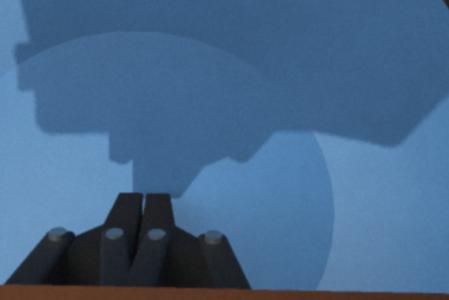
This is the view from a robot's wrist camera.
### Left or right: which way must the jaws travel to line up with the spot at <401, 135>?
right

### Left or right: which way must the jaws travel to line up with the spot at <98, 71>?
left

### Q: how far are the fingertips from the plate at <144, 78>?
1.8 inches

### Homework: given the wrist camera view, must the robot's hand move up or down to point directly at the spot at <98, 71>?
up

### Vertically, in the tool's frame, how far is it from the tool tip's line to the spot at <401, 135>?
1.0 inches up

